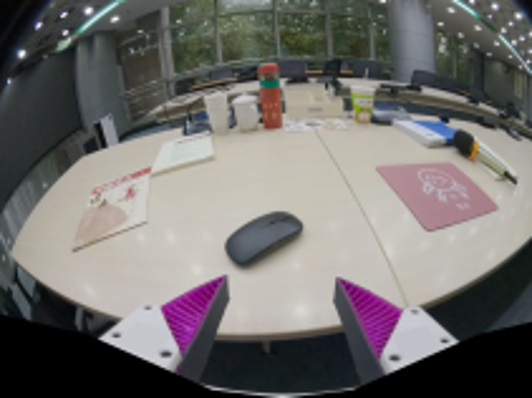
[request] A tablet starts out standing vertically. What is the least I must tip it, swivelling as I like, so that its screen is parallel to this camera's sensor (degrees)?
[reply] 35
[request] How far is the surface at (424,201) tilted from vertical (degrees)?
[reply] 89
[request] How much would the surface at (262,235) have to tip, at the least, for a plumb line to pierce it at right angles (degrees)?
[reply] 7
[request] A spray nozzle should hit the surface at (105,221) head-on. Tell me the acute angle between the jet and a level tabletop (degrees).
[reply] 89
